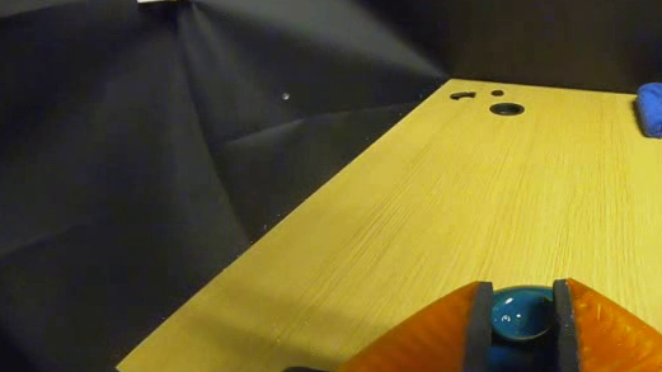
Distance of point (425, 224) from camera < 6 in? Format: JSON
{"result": false}
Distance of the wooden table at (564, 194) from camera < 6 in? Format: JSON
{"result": false}
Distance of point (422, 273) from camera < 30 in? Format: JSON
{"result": true}
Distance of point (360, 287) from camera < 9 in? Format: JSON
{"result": false}
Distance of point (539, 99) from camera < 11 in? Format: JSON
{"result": false}
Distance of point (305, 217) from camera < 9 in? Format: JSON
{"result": false}
